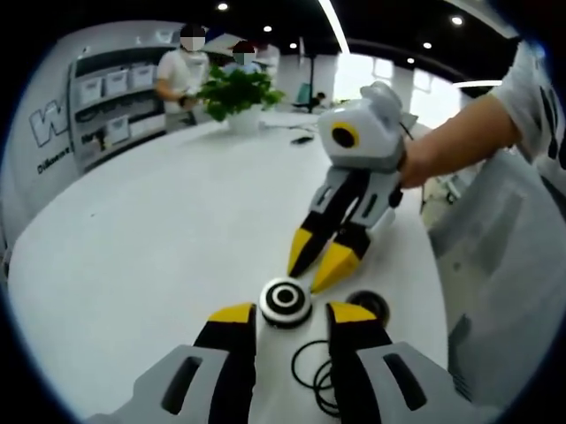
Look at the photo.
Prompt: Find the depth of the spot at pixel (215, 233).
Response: 22.1 centimetres

